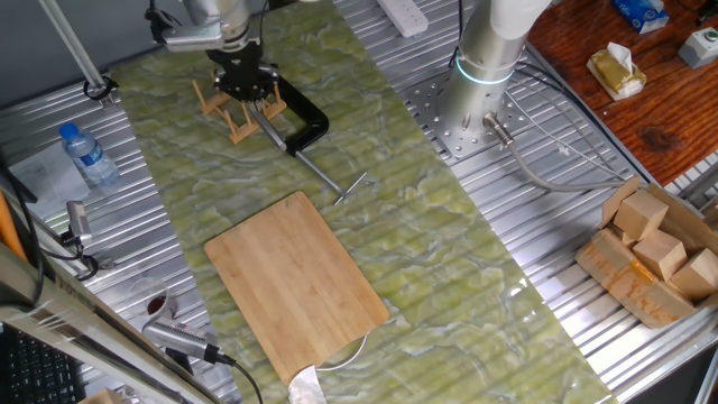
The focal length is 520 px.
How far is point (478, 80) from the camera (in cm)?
107.8
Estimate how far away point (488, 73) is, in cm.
105.5
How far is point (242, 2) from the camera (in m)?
0.771
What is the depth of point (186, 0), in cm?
75.2
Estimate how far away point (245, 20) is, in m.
0.795
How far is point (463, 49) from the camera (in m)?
1.054
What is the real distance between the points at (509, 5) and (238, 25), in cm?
46.0
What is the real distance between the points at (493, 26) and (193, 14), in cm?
52.7
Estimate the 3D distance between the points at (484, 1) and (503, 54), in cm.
11.9
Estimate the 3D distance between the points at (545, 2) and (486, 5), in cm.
10.2
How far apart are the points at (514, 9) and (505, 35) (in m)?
0.067
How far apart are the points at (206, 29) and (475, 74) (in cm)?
55.0
